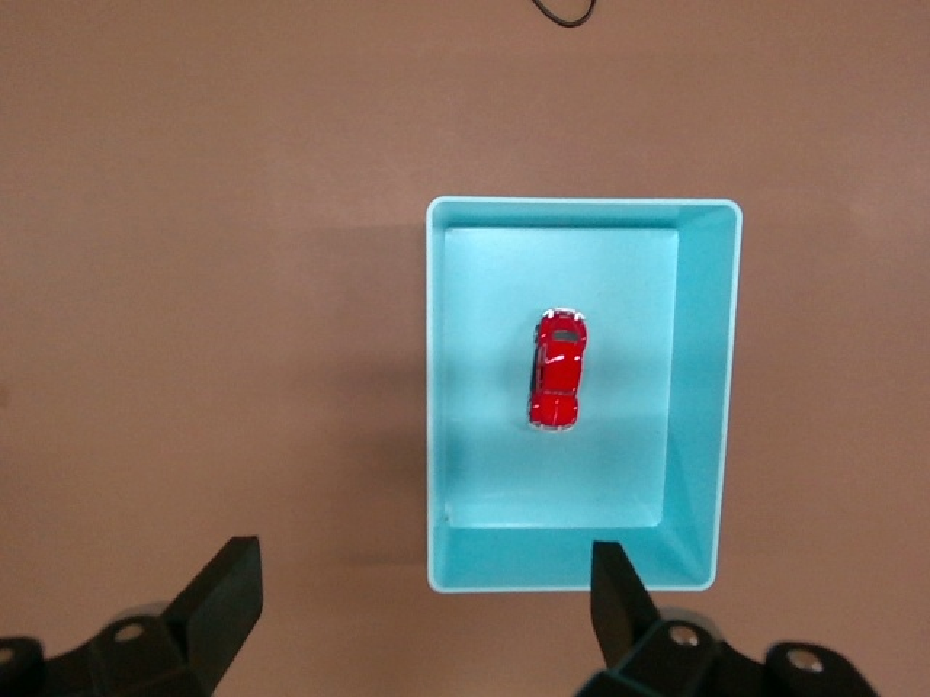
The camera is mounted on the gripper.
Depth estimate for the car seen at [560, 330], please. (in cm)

52.1

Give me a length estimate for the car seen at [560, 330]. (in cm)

11.3

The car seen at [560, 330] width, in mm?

44

